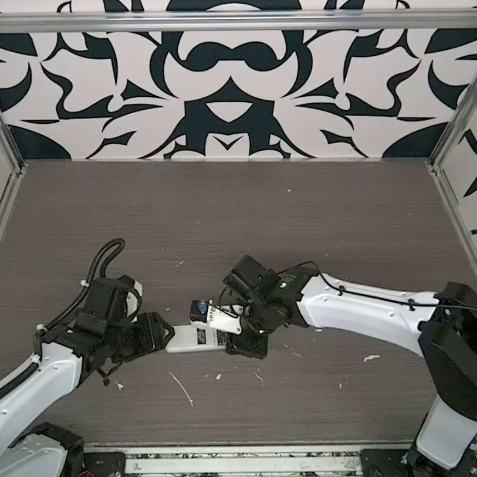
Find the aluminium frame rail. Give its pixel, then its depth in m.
(247, 22), 0.935 m
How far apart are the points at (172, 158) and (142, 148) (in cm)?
9.0
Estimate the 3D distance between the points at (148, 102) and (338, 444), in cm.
85.7
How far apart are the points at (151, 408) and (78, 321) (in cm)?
26.9
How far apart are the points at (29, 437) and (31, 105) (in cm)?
79.6
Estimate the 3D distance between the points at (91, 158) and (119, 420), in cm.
71.3
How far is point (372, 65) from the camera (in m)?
1.05
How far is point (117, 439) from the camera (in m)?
0.80
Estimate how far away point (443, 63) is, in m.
1.05
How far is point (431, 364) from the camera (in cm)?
47.9
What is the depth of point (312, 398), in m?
0.84
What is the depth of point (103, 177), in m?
1.23
